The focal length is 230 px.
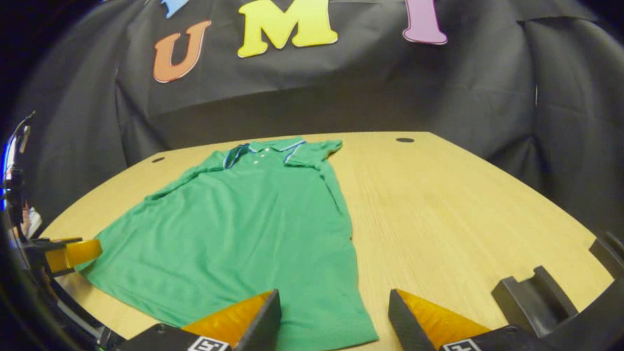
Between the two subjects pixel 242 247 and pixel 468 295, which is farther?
pixel 242 247

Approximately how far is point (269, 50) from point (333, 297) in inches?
31.11

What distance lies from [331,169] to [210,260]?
280 millimetres

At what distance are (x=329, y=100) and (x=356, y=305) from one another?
2.222 ft

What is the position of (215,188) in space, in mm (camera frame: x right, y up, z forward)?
(-180, -24, 390)

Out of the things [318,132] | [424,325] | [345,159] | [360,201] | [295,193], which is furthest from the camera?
[318,132]

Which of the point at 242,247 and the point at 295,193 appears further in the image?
the point at 295,193

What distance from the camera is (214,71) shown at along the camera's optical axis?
698mm

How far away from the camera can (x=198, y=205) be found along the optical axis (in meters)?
0.338

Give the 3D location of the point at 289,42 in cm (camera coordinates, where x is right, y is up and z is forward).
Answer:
(-9.0, 50.6, 63.0)

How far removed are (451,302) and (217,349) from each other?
0.589ft

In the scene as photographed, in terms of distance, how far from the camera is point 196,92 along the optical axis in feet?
2.401

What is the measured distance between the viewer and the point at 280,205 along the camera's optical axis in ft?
1.049

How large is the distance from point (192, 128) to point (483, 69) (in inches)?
42.65

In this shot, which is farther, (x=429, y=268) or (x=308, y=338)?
(x=429, y=268)

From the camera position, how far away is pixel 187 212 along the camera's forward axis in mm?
320

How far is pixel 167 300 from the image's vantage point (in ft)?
0.513

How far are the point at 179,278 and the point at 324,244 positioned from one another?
170 millimetres

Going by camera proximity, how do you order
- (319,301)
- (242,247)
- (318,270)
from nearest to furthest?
(319,301) < (318,270) < (242,247)

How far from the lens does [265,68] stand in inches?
26.47

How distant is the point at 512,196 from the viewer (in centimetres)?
26.7

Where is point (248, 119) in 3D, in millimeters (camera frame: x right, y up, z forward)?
(-227, 226, 758)

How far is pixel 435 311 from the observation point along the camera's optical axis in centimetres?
9.0
